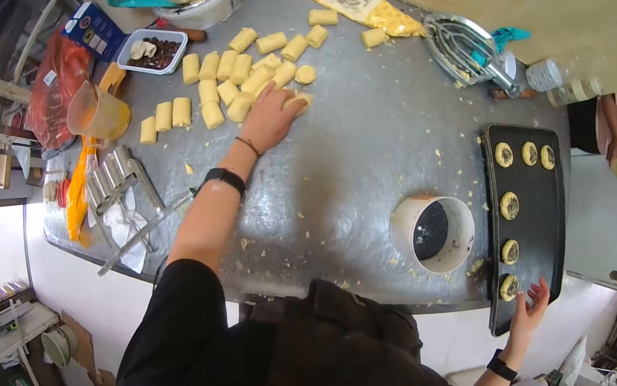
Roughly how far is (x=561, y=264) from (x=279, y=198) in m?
0.96

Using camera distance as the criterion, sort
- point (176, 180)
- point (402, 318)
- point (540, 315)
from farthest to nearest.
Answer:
point (176, 180)
point (402, 318)
point (540, 315)

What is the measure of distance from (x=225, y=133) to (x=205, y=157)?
66 mm

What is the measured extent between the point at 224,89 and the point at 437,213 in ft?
1.76

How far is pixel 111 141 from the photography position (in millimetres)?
490

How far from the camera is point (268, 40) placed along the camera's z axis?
494 mm

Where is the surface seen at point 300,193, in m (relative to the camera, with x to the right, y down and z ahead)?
(-0.016, 0.001, 0.531)

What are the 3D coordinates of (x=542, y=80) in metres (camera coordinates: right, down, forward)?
(0.750, -0.398, 0.531)

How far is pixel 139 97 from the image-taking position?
507 millimetres

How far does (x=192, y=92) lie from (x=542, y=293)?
847 millimetres

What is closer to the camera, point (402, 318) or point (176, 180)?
point (402, 318)

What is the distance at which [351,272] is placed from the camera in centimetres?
53.8

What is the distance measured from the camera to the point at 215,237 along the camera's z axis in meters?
0.37

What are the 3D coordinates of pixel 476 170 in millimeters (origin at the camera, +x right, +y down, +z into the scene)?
(426, -65, 564)

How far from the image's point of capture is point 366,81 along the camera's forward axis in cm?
53.8

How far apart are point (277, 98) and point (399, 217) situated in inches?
13.18

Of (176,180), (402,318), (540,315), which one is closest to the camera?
(540,315)

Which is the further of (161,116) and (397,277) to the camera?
(397,277)

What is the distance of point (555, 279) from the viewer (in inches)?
22.07

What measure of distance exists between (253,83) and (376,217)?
1.244ft

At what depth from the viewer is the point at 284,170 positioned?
525mm

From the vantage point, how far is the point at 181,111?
48.4cm
